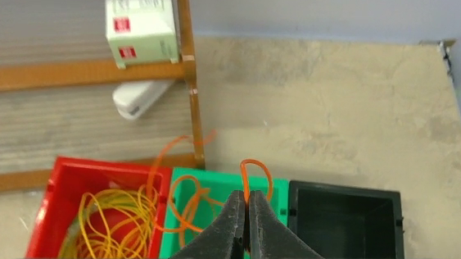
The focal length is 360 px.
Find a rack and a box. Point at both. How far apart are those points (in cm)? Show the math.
Rack: at (19, 76), depth ≈ 30.5 cm
Box: at (138, 7), depth ≈ 29.7 cm
Offset across the image ≈ 12.0 cm
Depth offset = 30.5 - 29.7 = 0.8 cm
Total distance = √(offset across the image² + depth offset²) = √(12.0² + 0.8²) = 12.0 cm
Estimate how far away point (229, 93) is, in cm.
49.7
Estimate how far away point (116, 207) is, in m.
0.404
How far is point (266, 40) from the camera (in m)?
0.537
